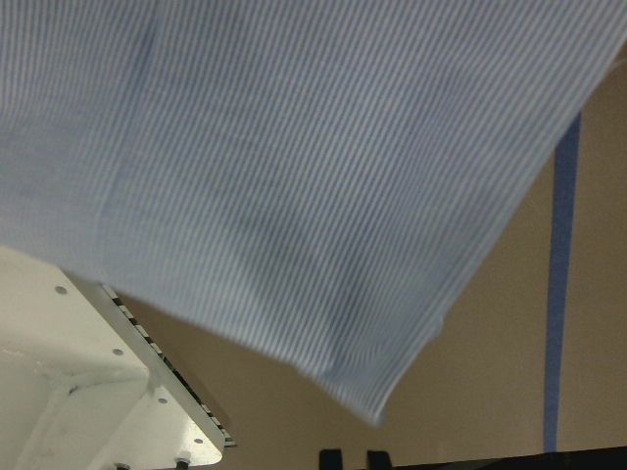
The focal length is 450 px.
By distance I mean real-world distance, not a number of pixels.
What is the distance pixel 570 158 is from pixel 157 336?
0.26 metres

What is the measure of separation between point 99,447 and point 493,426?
28.1 cm

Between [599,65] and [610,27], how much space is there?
0.01m

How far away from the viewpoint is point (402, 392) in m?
0.33

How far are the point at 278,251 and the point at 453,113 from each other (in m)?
0.09

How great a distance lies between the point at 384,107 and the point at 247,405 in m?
0.26

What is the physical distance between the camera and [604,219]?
22.7 centimetres

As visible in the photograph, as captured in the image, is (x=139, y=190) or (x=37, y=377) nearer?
(x=139, y=190)

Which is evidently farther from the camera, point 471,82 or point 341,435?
point 341,435

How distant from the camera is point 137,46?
0.591ft

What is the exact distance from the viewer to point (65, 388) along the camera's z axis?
31.4cm

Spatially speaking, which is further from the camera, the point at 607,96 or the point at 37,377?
the point at 37,377

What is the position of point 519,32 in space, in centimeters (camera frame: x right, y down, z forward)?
(7.5, -7.4, 16.6)

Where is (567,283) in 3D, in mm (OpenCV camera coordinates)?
(143, 28, 255)

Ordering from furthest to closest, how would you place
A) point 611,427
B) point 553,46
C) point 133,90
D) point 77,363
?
point 611,427, point 77,363, point 133,90, point 553,46

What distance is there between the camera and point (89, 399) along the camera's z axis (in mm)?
304

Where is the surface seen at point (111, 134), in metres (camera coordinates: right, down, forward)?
(-0.086, -0.042, 0.191)

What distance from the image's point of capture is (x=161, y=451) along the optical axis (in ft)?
1.24

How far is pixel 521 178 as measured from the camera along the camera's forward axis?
0.18m

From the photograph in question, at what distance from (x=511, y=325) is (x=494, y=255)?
0.06m

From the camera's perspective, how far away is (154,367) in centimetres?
31.1

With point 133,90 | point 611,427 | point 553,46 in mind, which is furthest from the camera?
point 611,427

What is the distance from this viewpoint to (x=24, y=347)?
0.30m
